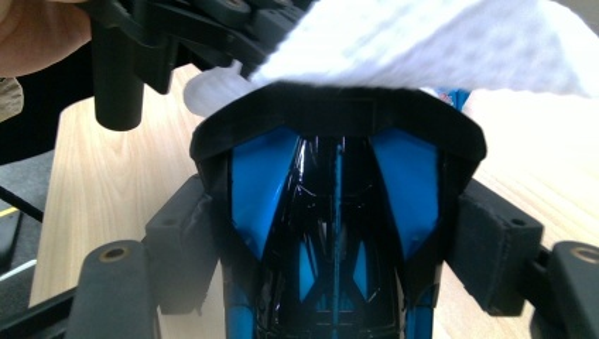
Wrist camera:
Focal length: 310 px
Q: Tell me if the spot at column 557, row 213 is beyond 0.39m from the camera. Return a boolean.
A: false
